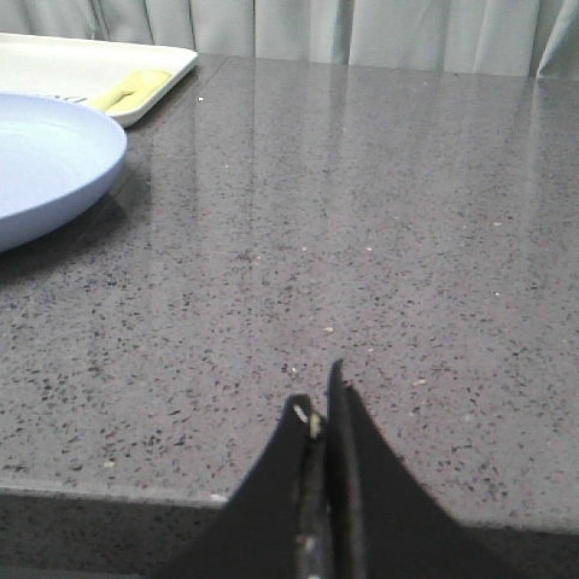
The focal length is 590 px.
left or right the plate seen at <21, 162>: left
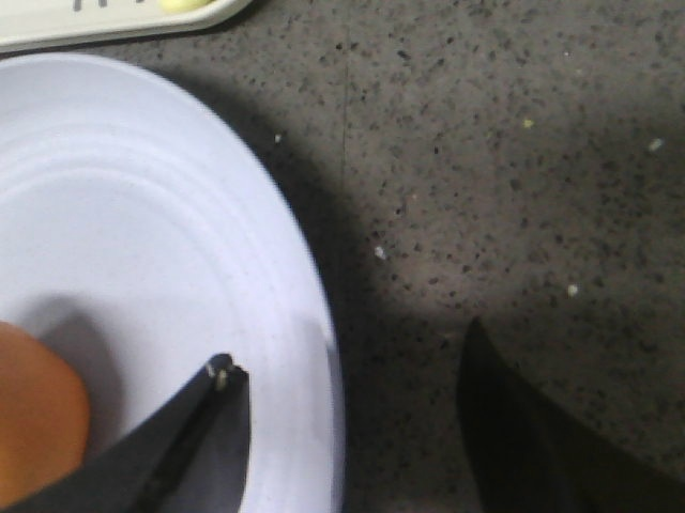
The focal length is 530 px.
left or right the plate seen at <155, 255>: left
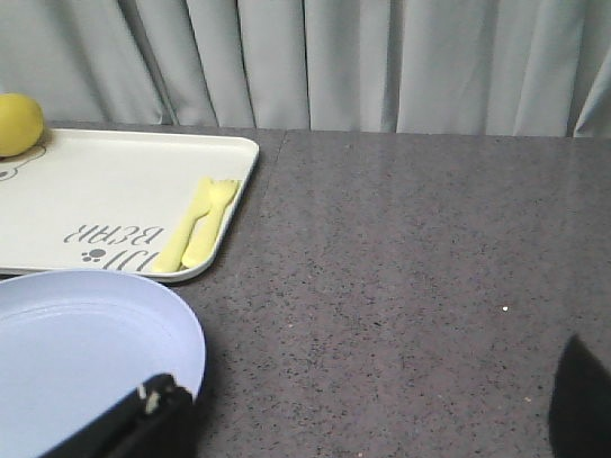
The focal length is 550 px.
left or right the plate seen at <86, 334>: left
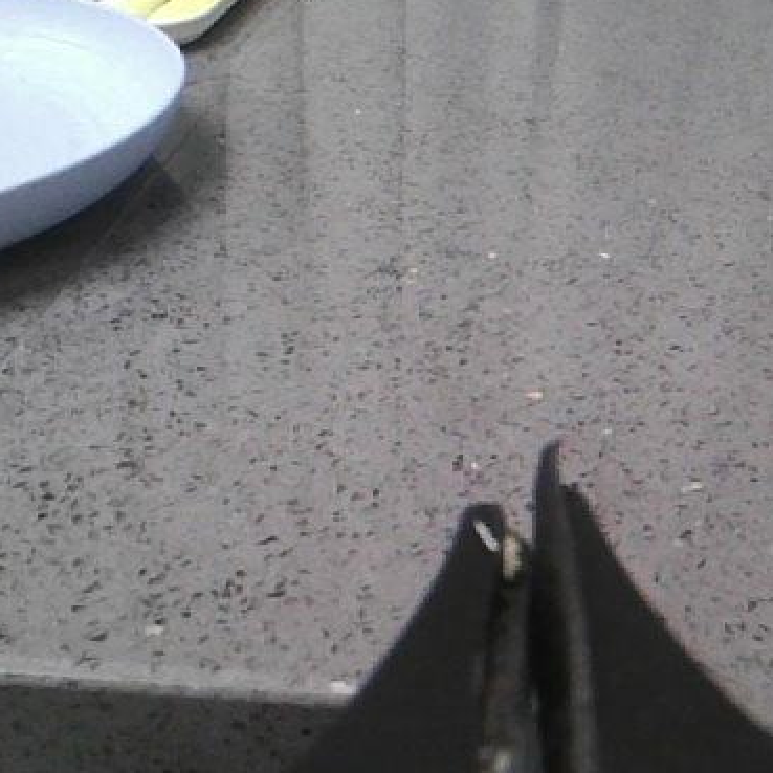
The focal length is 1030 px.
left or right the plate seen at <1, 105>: left
